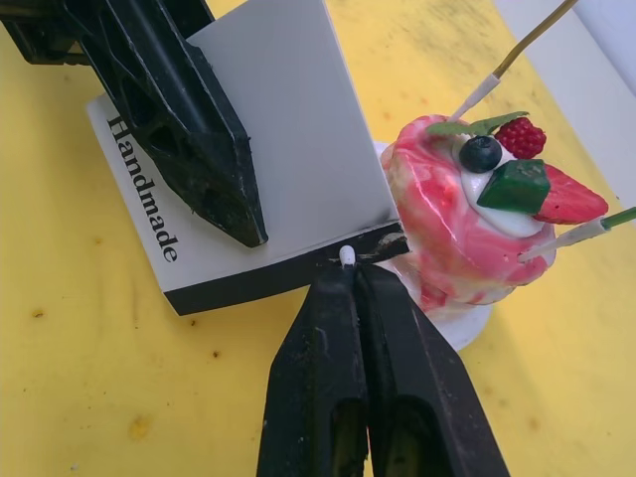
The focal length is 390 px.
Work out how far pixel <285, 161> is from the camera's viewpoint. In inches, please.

4.0 in

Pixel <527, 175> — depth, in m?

0.137 m

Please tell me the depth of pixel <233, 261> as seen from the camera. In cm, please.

12.0 cm

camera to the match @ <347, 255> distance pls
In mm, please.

103 mm

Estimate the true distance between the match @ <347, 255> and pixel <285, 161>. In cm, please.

3.0 cm

